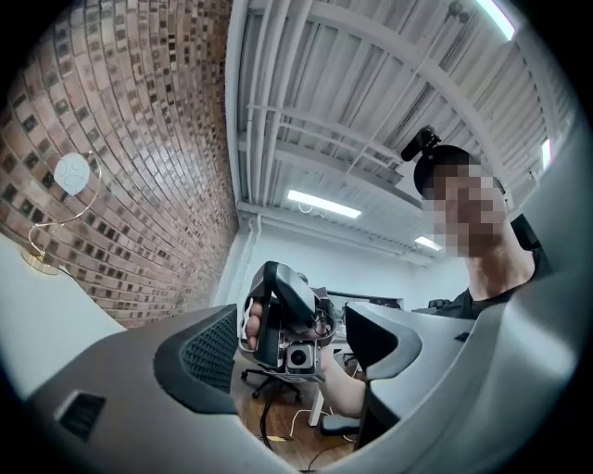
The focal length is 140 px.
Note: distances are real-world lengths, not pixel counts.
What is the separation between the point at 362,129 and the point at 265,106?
1.288m

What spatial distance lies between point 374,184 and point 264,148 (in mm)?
1782

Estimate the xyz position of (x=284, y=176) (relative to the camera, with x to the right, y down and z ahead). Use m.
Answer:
(-0.168, -1.058, 2.491)

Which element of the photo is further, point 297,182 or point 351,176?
point 297,182

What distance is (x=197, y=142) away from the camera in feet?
2.940

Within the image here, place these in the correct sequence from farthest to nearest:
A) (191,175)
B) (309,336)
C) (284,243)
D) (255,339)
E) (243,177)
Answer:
(284,243)
(243,177)
(191,175)
(309,336)
(255,339)

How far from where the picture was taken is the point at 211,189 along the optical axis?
1439 millimetres

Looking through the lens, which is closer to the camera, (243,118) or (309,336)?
(309,336)

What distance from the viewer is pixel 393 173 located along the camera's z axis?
1.985m

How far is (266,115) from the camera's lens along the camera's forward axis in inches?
49.50

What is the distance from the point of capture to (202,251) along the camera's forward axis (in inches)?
62.56

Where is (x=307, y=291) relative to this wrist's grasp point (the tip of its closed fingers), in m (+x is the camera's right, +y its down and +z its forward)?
(0.008, 0.017, 0.051)

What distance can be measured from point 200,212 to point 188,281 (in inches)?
32.23

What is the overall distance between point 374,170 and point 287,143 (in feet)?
4.887

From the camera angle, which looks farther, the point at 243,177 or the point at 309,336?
the point at 243,177

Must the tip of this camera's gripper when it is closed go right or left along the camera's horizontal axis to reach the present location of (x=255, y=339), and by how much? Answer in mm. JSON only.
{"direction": "left", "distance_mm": 48}

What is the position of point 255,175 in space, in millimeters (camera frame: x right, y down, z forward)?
(-592, -886, 2014)

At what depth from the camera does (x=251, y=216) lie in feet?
9.364

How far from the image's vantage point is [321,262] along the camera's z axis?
327.4 cm

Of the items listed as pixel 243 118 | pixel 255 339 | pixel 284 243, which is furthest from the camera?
pixel 284 243

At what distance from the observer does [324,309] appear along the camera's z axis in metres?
0.189

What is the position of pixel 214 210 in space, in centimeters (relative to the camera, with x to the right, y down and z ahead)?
(-104.2, -29.5, 168.1)

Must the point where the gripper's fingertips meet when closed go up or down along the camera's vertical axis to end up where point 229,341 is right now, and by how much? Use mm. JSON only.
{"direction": "down", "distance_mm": 30}

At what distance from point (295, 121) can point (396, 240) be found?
13.263 ft

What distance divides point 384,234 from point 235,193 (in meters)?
3.837

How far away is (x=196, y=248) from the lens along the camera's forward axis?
1428mm

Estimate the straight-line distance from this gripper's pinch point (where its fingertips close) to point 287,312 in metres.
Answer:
0.060
